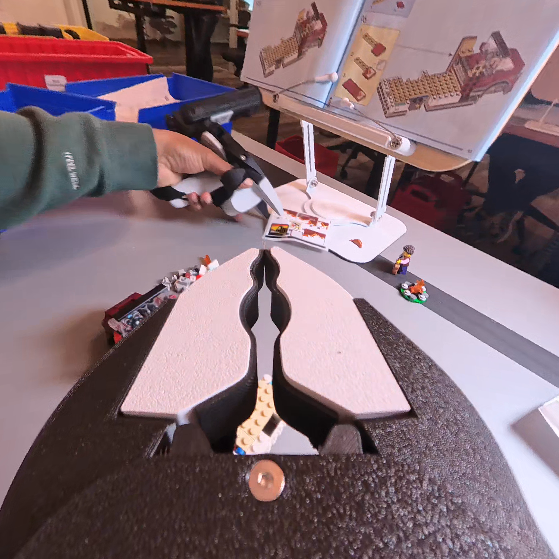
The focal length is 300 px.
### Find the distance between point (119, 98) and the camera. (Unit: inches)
I'd say 25 inches.

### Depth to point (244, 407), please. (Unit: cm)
Looks like 7 centimetres.

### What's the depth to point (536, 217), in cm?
199 centimetres, roughly.

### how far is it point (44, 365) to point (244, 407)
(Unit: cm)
Looks like 27 centimetres.

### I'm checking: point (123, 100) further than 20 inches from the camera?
yes

